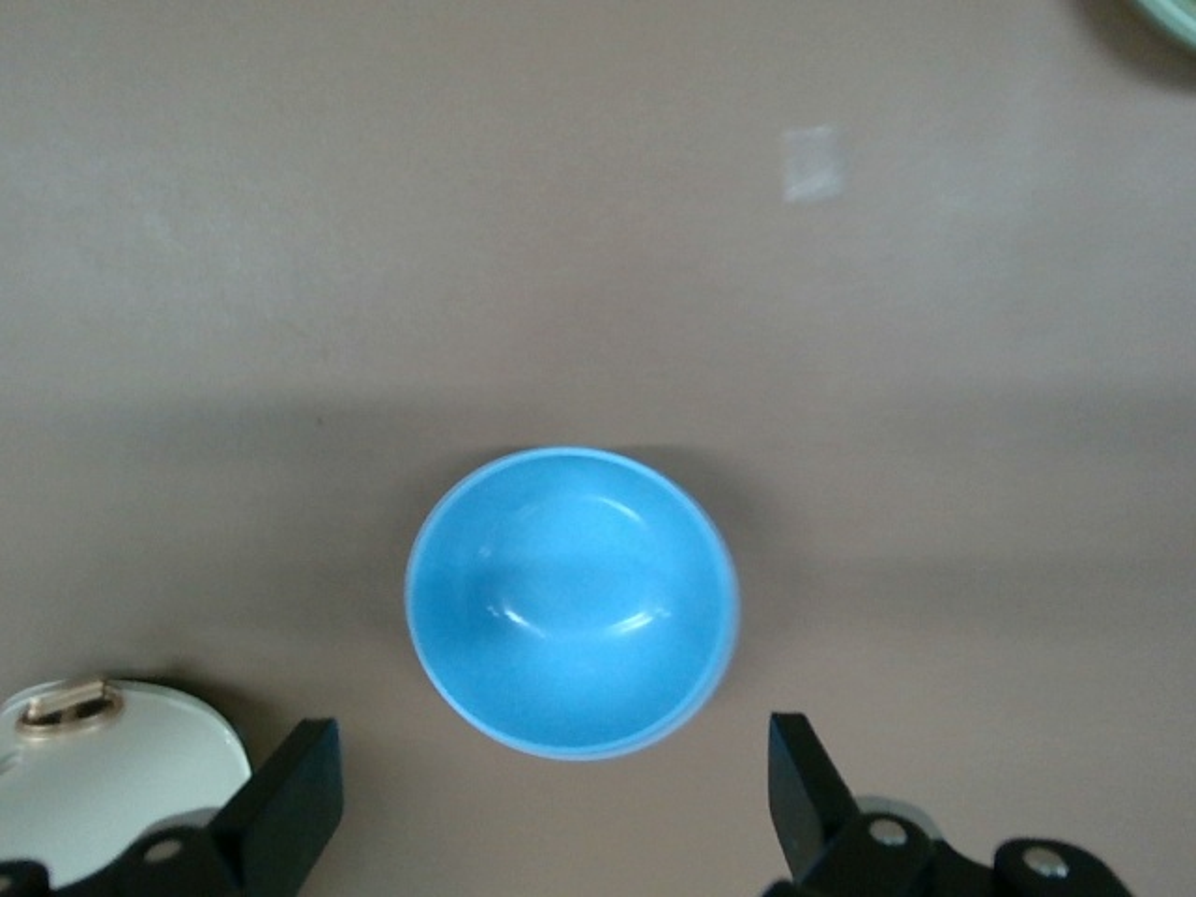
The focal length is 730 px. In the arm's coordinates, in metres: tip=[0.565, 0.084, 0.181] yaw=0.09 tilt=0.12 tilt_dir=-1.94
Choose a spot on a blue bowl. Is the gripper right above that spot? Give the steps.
Blue bowl: at (570, 600)
Where the gripper would land: (602, 514)
Gap right in the image ≈ -0.016 m
Gap up in the image ≈ -0.043 m
Image right, in the arm's axes = (cos(yaw), sin(yaw)) = (cos(0.09), sin(0.09)) = (0.996, 0.090)
Image up, in the arm's axes = (-sin(yaw), cos(yaw)) = (-0.090, 0.996)
Move = gap right * image right + gap up * image up = -0.016 * (0.996, 0.090) + (-0.043) * (-0.090, 0.996) = (-0.012, -0.044) m
New position = tip + move = (0.565, 0.084) + (-0.012, -0.044) = (0.553, 0.040) m
Length of the move = sqrt((-0.012)^2 + (-0.044)^2) = 0.046 m
Lined up (within 0.02 m)? 0.046 >= 0.02, so no
